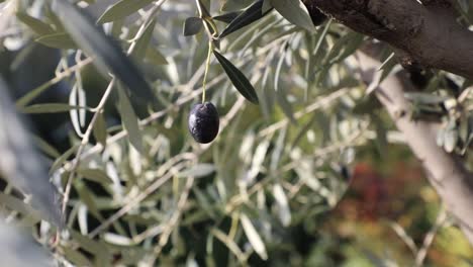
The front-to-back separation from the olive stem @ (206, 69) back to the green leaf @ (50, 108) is 15.4 cm.
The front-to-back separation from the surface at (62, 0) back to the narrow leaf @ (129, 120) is 21.0 cm.
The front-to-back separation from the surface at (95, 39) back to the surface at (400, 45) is 8.6 cm.
